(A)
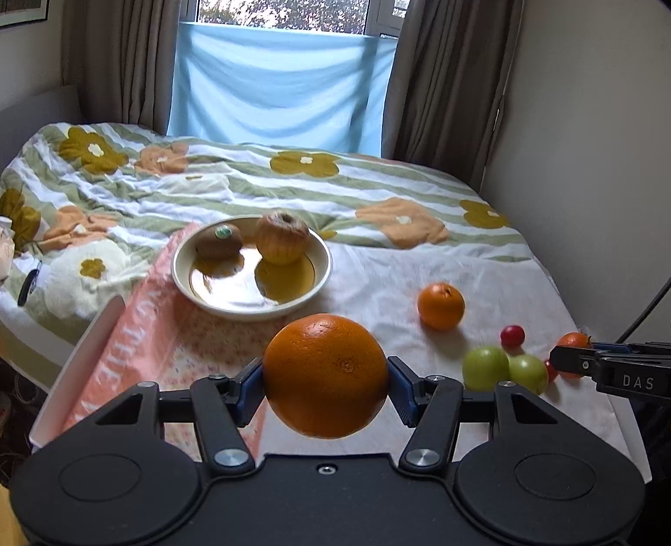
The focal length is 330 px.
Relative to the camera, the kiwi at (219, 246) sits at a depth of 402 mm.
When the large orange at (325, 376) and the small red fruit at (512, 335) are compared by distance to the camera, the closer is the large orange.
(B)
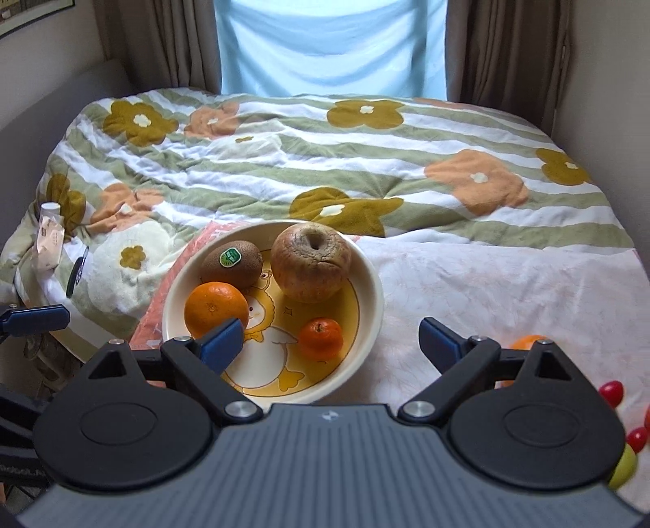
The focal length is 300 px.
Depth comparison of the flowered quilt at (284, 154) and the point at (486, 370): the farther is the flowered quilt at (284, 154).
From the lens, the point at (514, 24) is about 822 mm away.
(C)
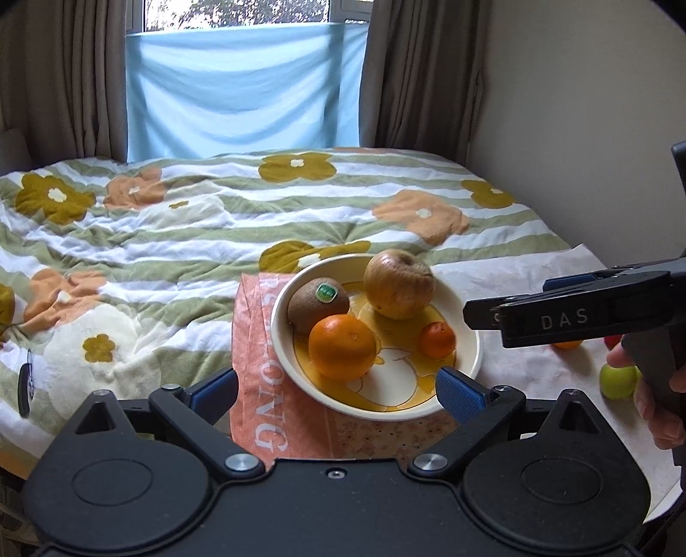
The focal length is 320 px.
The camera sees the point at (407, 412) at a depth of 225 mm.
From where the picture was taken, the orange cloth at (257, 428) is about 232 mm away.
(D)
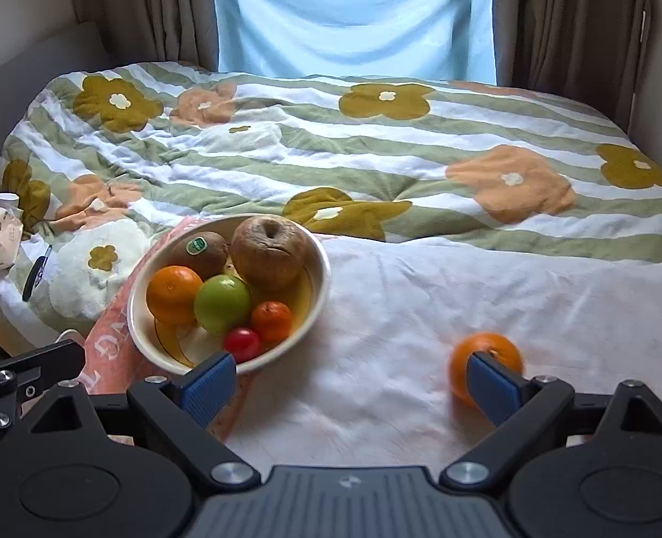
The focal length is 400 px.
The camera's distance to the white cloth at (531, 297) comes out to 360 mm.
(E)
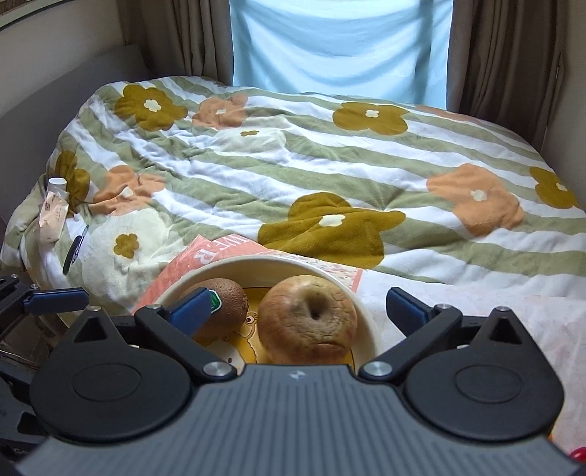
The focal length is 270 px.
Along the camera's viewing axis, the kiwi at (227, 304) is 207 mm out.
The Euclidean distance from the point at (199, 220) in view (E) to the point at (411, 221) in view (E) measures 473 mm.
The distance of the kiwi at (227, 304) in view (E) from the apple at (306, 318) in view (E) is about 72 mm.
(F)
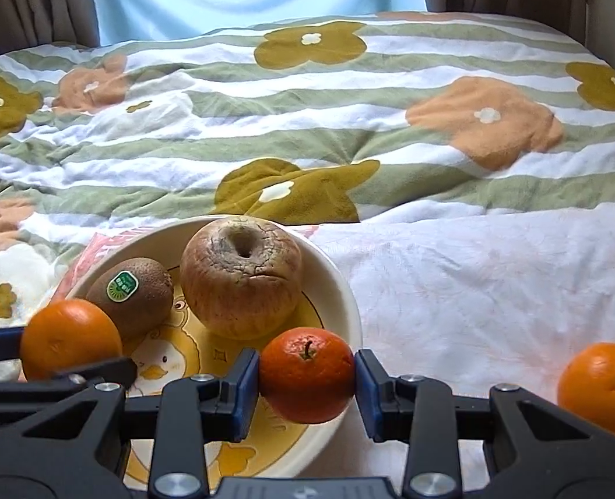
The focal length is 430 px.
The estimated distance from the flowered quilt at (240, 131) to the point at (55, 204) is 384 mm.
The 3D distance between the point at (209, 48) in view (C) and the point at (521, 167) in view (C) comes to 1454 mm.
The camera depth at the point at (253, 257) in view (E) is 244 mm.
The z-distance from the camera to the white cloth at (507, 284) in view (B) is 286 mm.
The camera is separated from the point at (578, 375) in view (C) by 290 mm.
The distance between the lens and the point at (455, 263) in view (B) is 312 mm.
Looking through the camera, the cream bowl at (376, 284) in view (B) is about 259 mm away.
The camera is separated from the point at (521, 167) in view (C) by 1112 mm.
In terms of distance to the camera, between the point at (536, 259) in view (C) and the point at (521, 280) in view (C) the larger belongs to the point at (536, 259) in view (C).
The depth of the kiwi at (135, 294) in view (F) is 255 mm.
